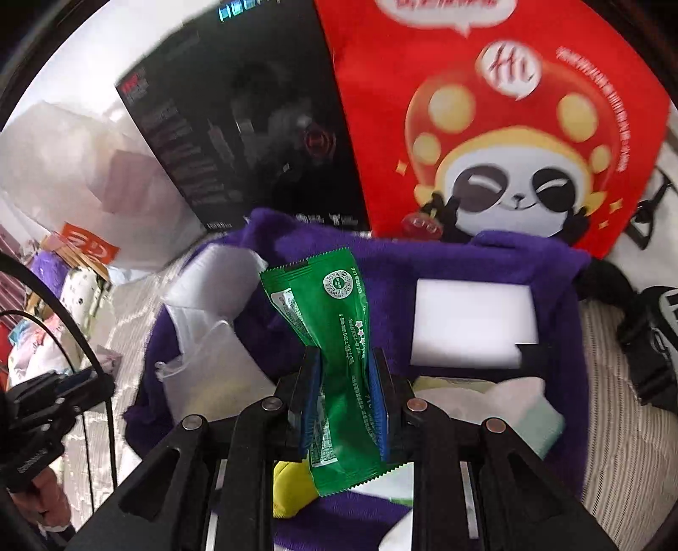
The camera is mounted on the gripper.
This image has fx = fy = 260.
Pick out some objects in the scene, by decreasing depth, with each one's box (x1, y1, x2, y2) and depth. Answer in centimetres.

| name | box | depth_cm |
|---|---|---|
| purple towel | [125, 209, 590, 551] | 18.5 |
| white plastic bag | [156, 321, 275, 423] | 15.2 |
| white rectangular box | [411, 279, 538, 368] | 14.1 |

